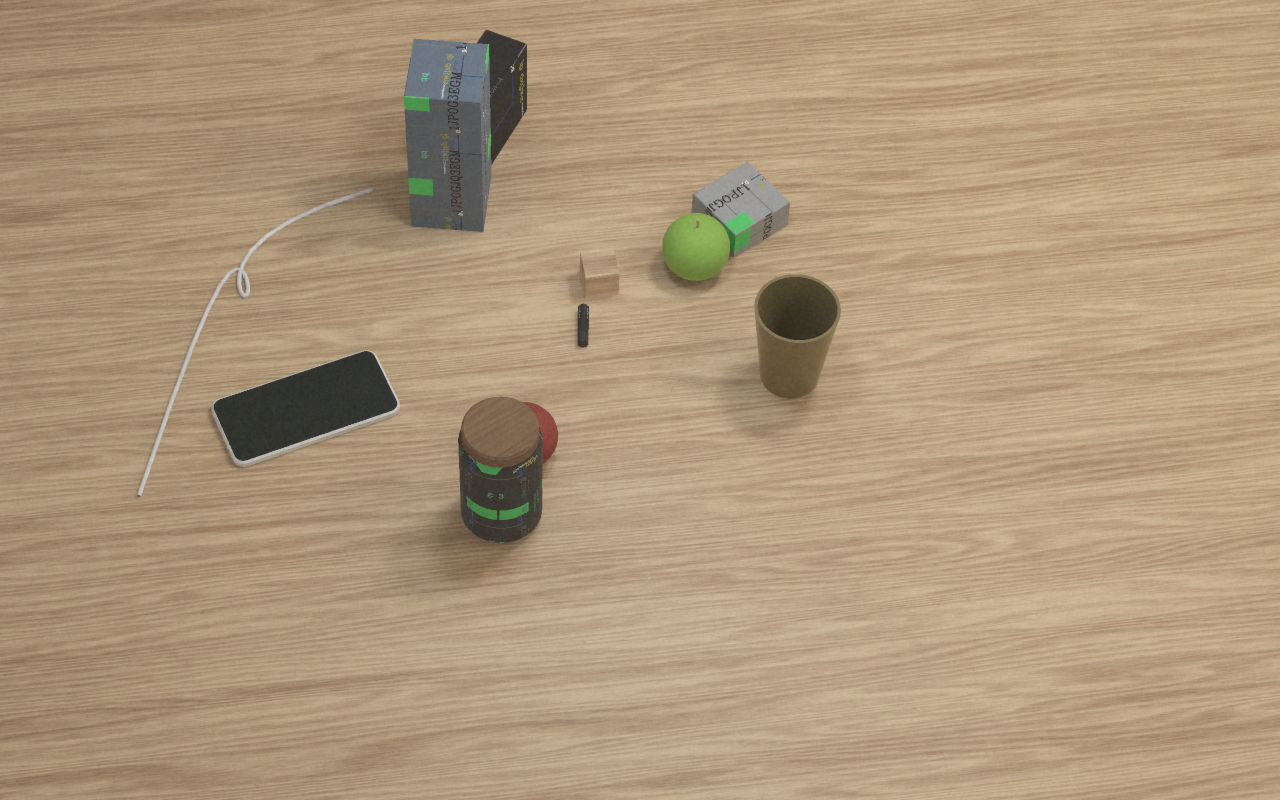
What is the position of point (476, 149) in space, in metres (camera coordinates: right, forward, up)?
(-0.151, 2.600, 0.231)

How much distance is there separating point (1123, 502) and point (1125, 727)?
0.23 meters

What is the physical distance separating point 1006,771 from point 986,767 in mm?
17

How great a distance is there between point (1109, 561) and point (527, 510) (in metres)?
0.52

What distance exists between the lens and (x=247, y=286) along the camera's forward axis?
2.65 meters

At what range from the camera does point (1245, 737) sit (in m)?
2.40

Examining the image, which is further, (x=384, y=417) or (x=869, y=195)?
(x=869, y=195)

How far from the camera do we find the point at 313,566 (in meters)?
2.47

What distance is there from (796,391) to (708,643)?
0.905 feet

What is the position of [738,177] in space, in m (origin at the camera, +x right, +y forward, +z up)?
(0.095, 2.701, 0.214)

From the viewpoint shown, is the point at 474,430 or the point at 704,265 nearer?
the point at 474,430

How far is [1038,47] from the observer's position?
2.86m

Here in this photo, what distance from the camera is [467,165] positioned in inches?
103.13

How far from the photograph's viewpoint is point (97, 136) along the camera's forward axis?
2754mm

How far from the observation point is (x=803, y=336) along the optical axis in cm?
260.2

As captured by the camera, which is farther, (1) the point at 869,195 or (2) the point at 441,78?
(1) the point at 869,195

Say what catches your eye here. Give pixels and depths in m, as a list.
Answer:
- battery (583, 325): 2.622 m
- phone (305, 408): 2.560 m

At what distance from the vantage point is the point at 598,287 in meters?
2.64
